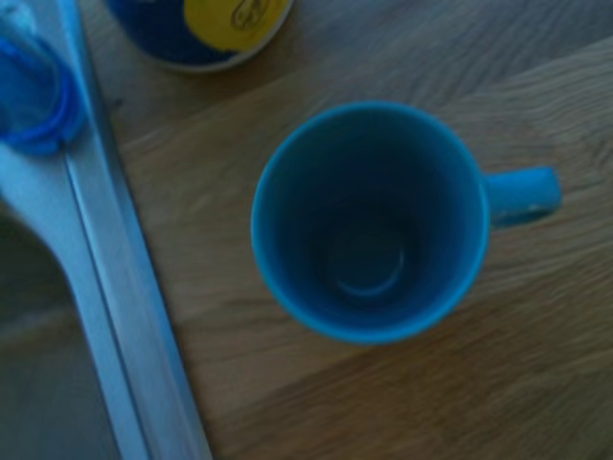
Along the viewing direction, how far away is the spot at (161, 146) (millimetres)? 335 mm
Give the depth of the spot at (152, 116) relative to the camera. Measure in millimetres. 339 mm
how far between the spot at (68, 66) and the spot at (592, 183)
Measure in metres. 0.30 m
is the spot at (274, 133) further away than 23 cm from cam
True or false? true
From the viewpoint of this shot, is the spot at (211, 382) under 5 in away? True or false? false
